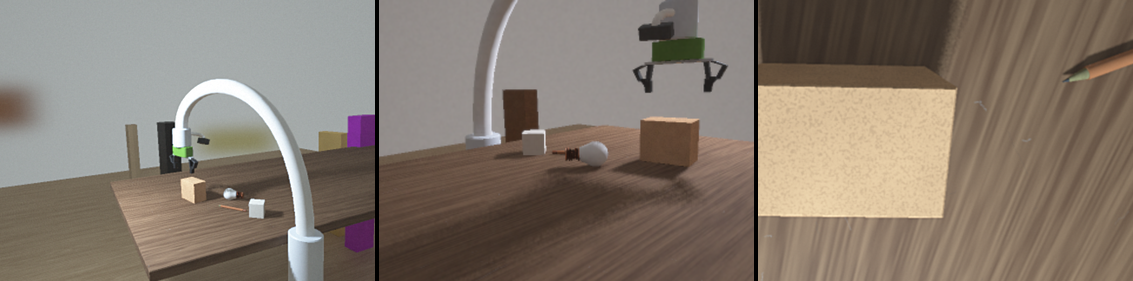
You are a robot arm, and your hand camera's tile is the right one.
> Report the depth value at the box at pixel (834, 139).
0.141 m.
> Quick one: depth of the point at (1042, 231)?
0.271 m.
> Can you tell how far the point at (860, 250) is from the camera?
0.246 m.
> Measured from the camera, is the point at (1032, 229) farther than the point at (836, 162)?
Yes.
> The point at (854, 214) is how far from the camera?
0.152 m.
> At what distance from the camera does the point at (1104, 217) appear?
0.277 m.
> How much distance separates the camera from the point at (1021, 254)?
0.274 m.
